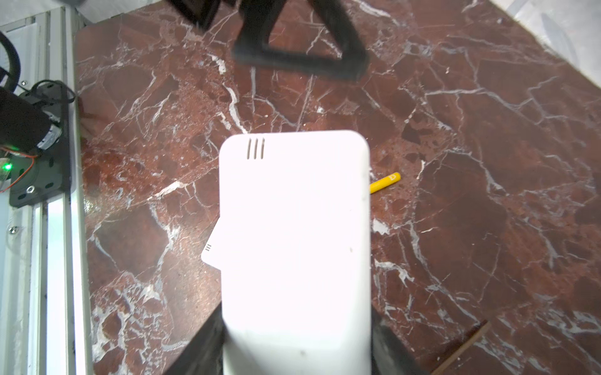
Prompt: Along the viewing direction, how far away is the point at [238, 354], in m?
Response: 0.074 meters or so.

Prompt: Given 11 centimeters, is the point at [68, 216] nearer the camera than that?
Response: no

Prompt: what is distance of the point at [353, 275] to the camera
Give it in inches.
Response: Close to 2.7 inches.

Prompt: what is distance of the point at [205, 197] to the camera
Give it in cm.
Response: About 27.4 centimeters from the camera.

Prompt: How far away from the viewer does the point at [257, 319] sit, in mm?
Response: About 72 millimeters.

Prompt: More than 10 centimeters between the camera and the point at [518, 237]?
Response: yes

